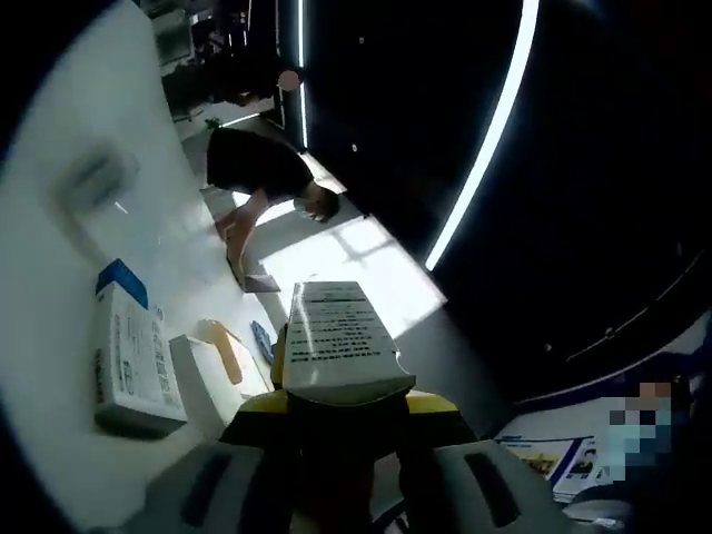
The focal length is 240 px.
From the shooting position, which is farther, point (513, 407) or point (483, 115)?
point (513, 407)

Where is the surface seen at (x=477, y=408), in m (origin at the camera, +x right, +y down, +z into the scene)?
(1.439, 1.463, 2.130)

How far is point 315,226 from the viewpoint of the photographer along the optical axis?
348.9 centimetres

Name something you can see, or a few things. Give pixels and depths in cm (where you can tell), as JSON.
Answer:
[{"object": "person", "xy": [261, 172], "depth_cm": 102.8}, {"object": "blue-and-white box", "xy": [131, 367]}, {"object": "white medicine box", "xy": [337, 343], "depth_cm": 10.3}, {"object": "white table", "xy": [67, 278]}]

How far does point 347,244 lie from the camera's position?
337.0 cm

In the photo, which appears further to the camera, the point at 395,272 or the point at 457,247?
the point at 395,272

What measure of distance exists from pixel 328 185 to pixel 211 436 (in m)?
4.362

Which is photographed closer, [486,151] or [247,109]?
[486,151]

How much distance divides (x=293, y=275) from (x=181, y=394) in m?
2.955

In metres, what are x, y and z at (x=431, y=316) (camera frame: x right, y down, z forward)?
(0.972, 0.435, 2.779)

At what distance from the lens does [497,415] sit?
81.35 inches

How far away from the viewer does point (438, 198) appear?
104.66 inches

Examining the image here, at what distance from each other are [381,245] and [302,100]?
126.81 inches

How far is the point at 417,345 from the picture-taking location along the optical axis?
101.23 inches

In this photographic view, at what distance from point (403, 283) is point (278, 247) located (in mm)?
1809

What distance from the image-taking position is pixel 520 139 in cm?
134.0

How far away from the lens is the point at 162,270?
264 mm

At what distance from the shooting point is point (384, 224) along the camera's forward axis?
11.819 ft
